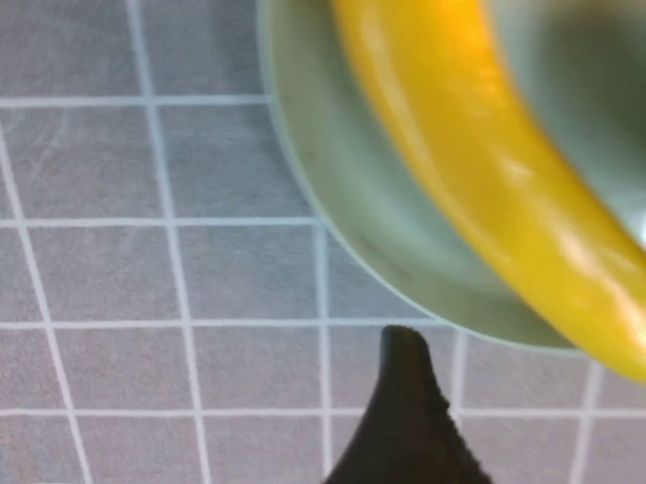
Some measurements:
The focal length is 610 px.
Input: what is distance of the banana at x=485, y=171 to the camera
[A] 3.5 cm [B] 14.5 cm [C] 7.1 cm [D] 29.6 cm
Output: B
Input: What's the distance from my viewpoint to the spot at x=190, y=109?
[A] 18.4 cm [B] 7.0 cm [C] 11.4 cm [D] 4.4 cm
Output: A
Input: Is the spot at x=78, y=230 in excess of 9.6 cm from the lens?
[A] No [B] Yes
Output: B
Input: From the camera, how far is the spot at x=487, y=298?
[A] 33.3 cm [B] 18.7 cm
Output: B
